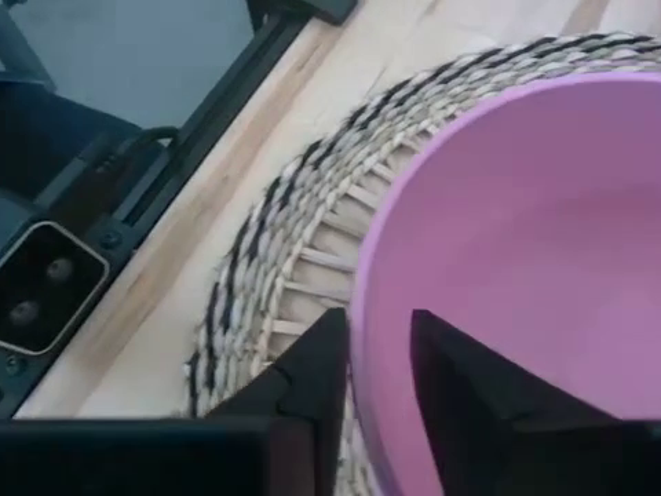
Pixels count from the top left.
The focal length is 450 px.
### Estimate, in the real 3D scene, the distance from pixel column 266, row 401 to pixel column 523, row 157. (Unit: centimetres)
10.6 cm

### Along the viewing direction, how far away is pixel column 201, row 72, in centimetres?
22.8 cm

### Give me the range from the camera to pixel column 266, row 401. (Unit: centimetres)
6.2 cm

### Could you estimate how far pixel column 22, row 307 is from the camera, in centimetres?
14.9 cm

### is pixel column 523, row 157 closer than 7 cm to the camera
no

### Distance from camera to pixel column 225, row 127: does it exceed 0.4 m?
no

